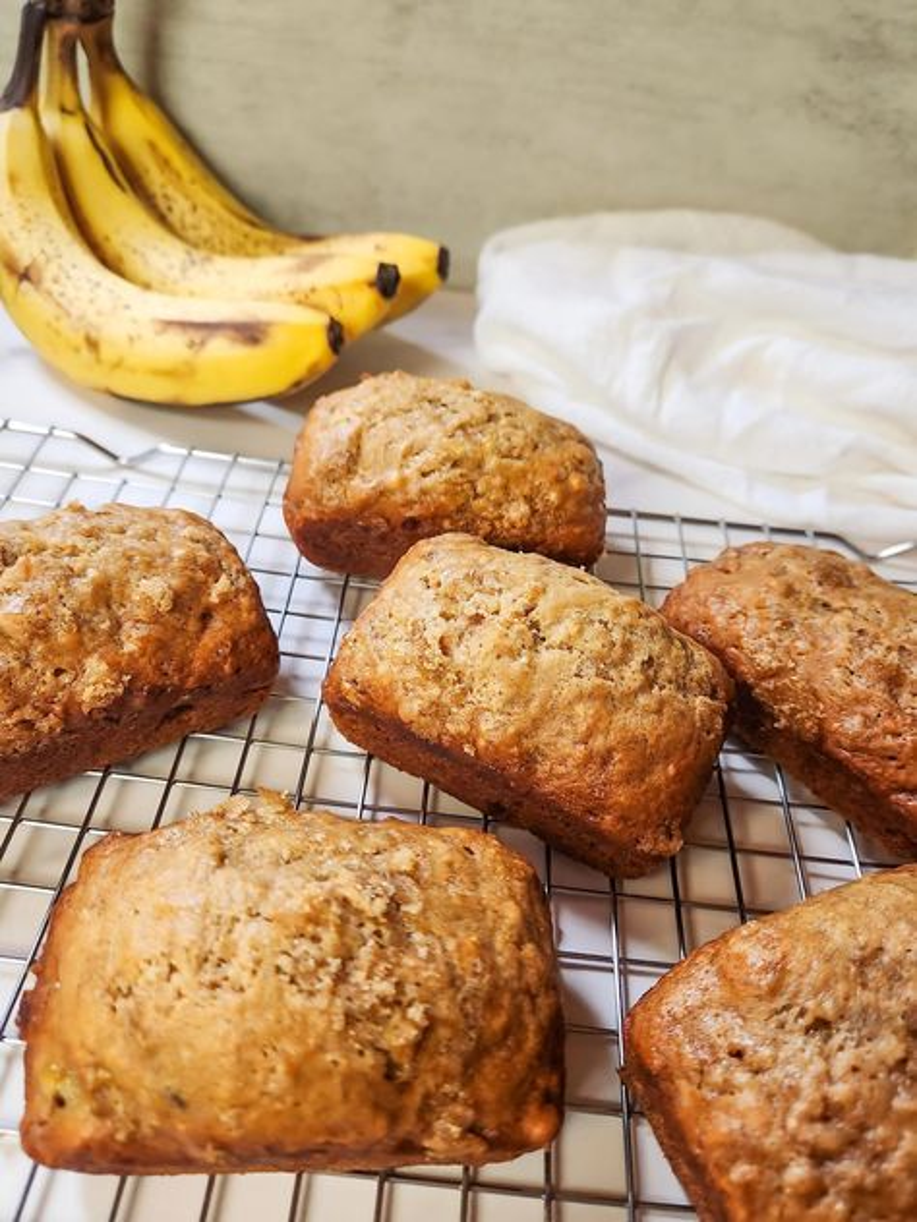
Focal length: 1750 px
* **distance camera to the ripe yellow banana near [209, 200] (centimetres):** 60
